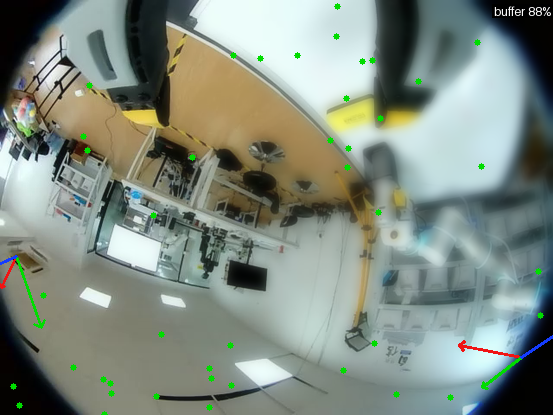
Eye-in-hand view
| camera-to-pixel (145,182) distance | 3.55 m. |
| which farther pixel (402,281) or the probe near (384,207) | Pixel (402,281). |
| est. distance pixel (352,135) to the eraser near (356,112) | 0.09 m. |
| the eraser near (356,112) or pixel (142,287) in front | The eraser near (356,112). |
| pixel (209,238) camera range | 3.94 m. |
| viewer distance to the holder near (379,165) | 0.36 m. |
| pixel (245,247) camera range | 3.28 m. |
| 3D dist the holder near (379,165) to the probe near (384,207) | 0.10 m. |
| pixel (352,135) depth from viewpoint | 0.37 m. |
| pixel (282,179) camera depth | 2.32 m. |
